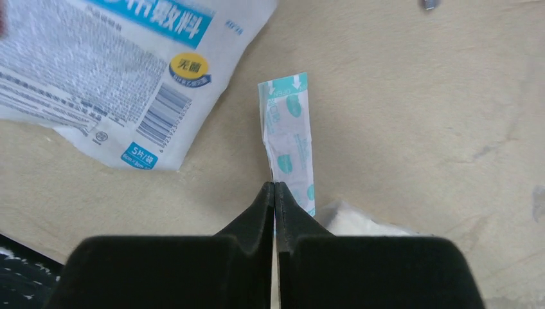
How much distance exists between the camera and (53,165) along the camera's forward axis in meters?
0.149

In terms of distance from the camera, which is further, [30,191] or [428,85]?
[428,85]

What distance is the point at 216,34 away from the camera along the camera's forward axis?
0.130 m

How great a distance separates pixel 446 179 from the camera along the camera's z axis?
20.0 centimetres

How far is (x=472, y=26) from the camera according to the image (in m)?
0.170

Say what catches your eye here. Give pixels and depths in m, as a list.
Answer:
- white-and-teal plaster strip (288, 138): 0.156 m
- white dressing packet (110, 71): 0.126 m

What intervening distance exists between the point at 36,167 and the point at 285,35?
0.496ft

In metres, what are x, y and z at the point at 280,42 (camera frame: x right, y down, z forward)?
(0.002, -0.064, 0.152)

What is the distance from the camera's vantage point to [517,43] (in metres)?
0.179

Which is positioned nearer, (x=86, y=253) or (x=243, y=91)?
(x=86, y=253)

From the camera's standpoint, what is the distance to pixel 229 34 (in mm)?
131

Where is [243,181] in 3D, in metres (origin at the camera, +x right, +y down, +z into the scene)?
(-0.021, 0.014, 0.172)

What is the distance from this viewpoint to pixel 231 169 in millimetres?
168

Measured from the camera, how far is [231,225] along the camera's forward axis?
0.288 feet

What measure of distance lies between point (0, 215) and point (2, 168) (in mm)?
28

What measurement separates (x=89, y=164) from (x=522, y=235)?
1.065 feet

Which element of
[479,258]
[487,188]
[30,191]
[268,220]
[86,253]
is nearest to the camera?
[86,253]

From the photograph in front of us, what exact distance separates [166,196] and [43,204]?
0.066 metres
